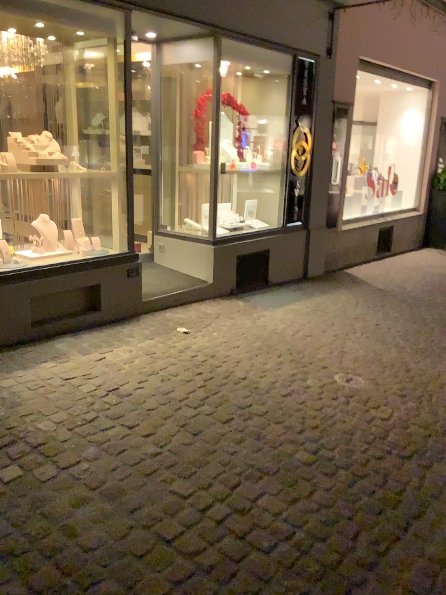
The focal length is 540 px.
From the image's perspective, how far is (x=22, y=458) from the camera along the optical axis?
2.37 metres

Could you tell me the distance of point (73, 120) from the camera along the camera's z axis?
4407mm

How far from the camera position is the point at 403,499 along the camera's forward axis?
2.39 metres

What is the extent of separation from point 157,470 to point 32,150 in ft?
8.60

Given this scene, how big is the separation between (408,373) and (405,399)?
48 centimetres

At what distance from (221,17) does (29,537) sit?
4.38m

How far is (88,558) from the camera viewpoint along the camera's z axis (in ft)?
6.09

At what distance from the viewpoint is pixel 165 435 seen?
8.87 feet

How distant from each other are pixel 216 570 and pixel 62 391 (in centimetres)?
152

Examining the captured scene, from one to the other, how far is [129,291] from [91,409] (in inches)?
67.5

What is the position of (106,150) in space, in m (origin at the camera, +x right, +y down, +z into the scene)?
(-0.93, -1.17, 4.33)

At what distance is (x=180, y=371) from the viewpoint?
352 centimetres

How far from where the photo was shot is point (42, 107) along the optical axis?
4.26 metres

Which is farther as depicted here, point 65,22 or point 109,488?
point 65,22

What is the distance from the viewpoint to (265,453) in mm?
2635

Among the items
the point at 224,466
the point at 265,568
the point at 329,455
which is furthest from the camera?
the point at 329,455

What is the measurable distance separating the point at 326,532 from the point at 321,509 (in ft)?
0.45

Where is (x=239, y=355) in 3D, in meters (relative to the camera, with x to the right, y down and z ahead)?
(0.12, 0.42, 3.87)

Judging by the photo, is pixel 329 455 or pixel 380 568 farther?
pixel 329 455

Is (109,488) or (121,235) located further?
(121,235)

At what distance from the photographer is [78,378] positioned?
3.24 meters

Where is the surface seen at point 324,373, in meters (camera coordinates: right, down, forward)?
(0.69, 0.52, 3.71)

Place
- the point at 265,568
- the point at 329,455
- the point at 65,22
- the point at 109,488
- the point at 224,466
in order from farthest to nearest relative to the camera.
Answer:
1. the point at 65,22
2. the point at 329,455
3. the point at 224,466
4. the point at 109,488
5. the point at 265,568
